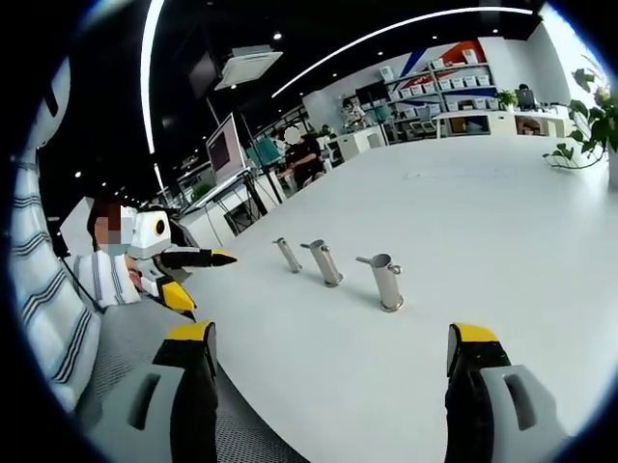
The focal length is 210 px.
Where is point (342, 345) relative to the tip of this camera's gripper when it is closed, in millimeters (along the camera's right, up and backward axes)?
(16, -49, -60)

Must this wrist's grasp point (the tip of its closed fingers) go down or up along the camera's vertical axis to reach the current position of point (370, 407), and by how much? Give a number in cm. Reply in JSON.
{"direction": "down", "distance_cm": 7.7}

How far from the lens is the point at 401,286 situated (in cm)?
22.0

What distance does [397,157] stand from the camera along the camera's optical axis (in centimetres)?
73.5

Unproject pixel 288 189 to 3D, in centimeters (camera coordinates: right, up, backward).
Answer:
(-43.4, 58.6, -250.8)

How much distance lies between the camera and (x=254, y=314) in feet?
0.90

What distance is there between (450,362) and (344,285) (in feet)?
0.64

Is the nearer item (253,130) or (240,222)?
(253,130)

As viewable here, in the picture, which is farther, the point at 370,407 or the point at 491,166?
the point at 491,166

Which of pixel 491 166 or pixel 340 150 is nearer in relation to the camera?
pixel 491 166

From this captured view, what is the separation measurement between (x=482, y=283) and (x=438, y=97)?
5.33 m

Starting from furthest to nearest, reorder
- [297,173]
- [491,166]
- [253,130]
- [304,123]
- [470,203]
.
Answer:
[304,123] > [297,173] > [253,130] > [491,166] > [470,203]

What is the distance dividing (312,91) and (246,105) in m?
4.55

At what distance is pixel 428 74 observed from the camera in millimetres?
3236

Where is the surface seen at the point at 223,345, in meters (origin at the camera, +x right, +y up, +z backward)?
(-0.141, -0.157, -0.236)

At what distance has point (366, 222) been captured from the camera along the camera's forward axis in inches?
15.12

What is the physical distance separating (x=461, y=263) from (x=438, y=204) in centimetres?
16.5

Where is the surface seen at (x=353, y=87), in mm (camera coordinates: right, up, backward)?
(870, 4167, -4577)

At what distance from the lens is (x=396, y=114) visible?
4.47 m

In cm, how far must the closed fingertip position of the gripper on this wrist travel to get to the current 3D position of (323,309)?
11.8

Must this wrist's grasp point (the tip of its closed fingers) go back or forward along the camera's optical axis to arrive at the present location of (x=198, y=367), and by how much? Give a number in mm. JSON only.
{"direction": "back", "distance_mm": 66}

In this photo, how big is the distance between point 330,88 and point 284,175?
4.45 meters

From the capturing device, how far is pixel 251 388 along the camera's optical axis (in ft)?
0.55

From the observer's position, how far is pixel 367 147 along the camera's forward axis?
136.26 inches

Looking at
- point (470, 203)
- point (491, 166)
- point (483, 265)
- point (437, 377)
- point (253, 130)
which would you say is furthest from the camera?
point (253, 130)

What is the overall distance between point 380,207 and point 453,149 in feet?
1.63

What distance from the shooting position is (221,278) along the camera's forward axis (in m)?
0.42
